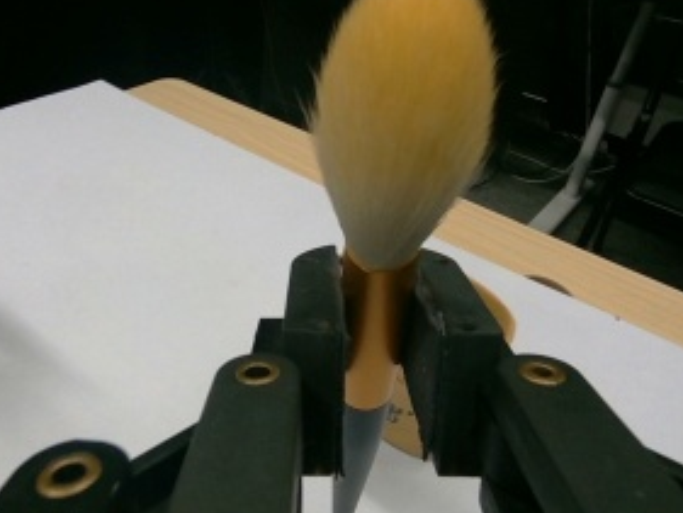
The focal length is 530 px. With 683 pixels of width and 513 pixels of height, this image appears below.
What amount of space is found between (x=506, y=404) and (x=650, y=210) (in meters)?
1.07

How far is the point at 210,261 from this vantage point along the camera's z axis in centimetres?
38.8

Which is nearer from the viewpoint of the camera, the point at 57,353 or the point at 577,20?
the point at 57,353

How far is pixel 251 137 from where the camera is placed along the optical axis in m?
0.58

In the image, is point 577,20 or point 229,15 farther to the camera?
point 577,20

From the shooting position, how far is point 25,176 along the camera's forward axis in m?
0.46

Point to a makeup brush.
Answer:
(390, 212)

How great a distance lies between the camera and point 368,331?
9.6 cm

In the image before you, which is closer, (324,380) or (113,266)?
(324,380)

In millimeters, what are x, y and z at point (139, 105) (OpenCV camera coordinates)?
(-225, -168, 580)

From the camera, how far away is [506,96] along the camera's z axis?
1.98 m

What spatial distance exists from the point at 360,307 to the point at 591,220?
1.17m

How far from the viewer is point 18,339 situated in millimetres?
319

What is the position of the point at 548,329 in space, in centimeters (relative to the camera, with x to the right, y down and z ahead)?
(13.8, 4.9, 35.7)

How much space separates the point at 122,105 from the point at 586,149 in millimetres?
1408

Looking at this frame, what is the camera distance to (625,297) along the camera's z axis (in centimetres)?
42.2

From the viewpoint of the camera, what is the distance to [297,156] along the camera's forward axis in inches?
21.88

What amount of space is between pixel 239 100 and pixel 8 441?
1.54 meters
